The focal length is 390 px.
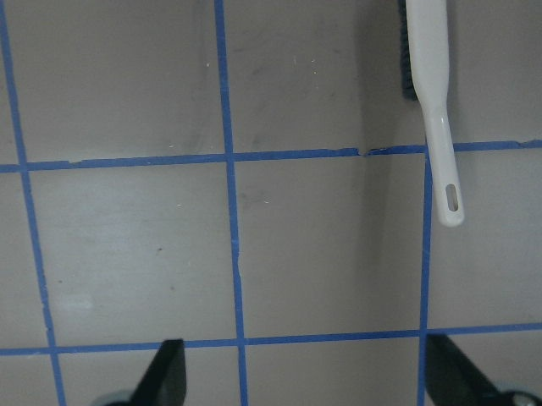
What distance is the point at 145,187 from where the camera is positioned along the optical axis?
0.471 metres

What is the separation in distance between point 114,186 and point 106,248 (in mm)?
79

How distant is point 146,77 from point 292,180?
0.673 ft

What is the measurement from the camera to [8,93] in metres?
0.448

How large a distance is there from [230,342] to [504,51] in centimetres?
48.2

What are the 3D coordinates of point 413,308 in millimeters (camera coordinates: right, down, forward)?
(182, 134, 506)

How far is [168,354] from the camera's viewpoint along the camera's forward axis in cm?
13.1

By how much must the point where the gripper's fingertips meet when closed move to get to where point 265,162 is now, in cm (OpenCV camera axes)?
(-2.0, -10.7, 30.8)

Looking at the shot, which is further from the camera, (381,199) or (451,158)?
(381,199)

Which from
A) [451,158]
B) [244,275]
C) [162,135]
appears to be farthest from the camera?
[244,275]

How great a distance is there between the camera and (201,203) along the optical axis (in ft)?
1.562

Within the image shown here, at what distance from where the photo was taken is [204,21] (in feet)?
1.434

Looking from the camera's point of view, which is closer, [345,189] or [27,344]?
[345,189]

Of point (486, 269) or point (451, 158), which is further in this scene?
point (486, 269)

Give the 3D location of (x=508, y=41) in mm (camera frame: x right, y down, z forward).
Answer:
(270, -187, 446)

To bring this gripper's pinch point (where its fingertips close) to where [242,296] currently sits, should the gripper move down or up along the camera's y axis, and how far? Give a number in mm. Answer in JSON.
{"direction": "down", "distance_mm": 59}

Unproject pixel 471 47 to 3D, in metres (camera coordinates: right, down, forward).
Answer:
(0.227, -0.179, 0.447)

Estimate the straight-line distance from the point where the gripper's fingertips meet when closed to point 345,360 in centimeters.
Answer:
39.7

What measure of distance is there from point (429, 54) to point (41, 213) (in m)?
0.475

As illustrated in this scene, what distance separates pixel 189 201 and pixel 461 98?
34.4 centimetres

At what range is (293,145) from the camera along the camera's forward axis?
1.525 ft

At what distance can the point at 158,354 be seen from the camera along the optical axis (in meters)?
0.132

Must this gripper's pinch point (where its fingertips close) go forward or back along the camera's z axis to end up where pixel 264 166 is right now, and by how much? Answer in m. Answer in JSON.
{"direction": "forward", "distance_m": 0.308}

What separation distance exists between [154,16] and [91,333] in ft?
1.298

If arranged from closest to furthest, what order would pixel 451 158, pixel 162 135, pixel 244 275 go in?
pixel 451 158, pixel 162 135, pixel 244 275

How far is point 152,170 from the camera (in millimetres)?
468

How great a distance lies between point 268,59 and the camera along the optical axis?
17.57 inches
